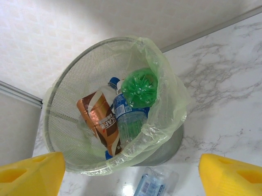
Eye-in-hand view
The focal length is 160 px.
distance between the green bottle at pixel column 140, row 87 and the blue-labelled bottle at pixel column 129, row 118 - 90 mm
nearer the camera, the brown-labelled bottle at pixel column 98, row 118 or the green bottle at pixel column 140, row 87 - the green bottle
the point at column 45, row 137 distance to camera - 309 mm
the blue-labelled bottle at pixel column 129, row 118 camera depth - 311 mm
